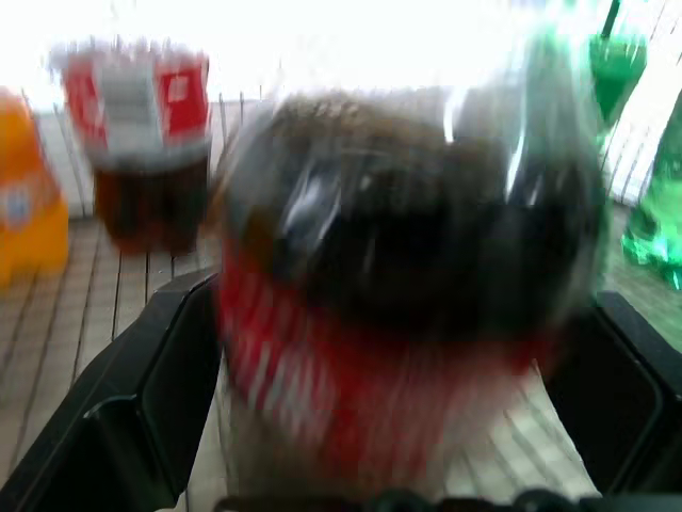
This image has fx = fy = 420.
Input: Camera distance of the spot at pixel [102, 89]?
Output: 185 mm or so.
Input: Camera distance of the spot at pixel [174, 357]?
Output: 68 mm or so.
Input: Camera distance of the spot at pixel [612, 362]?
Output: 70 mm or so.
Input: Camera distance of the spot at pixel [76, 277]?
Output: 218 mm or so.
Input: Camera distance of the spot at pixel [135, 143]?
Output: 200 mm or so.
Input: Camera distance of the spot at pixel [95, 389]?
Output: 60 mm or so.
